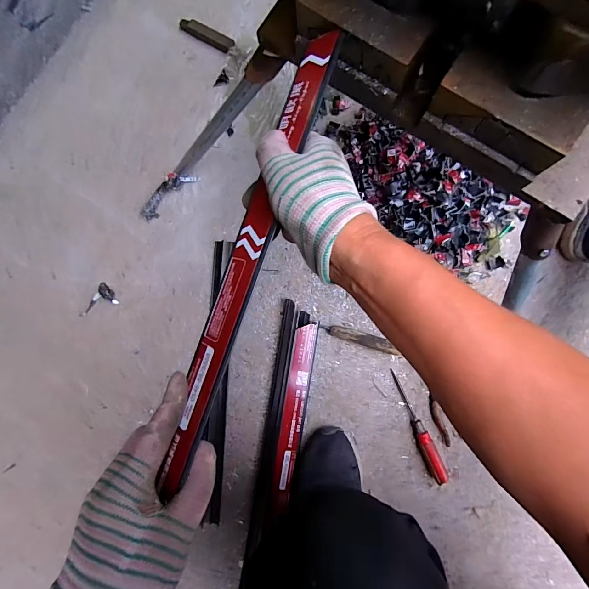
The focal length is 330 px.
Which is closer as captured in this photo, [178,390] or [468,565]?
[178,390]

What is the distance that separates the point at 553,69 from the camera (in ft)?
0.74

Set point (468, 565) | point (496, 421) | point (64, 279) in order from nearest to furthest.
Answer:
1. point (496, 421)
2. point (468, 565)
3. point (64, 279)

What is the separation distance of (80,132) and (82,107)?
5.4 cm

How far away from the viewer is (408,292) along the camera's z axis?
21.6 cm

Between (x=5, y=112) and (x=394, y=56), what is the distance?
91.4 cm

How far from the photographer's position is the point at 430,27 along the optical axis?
265mm

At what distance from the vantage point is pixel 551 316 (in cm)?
58.8

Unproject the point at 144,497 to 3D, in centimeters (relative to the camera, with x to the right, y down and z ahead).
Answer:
(-10.4, 14.0, 22.9)

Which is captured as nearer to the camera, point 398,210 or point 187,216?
point 398,210

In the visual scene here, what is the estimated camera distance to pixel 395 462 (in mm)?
597

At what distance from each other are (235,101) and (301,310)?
35.6 centimetres

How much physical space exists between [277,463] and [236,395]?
142mm

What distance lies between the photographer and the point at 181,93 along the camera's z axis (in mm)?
682

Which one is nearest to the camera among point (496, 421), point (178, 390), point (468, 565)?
point (496, 421)

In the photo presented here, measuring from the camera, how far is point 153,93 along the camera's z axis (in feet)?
2.25

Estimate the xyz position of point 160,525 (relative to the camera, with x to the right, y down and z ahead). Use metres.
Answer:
(-0.092, 0.160, 0.229)

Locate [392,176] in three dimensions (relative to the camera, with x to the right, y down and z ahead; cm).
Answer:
(17.8, -21.4, 60.5)

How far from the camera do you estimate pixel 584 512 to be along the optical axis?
0.18 m

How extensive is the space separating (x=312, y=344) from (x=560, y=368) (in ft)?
1.46

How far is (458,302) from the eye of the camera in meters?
0.21

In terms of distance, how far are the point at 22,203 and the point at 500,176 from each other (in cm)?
85.1

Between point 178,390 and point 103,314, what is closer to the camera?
point 178,390
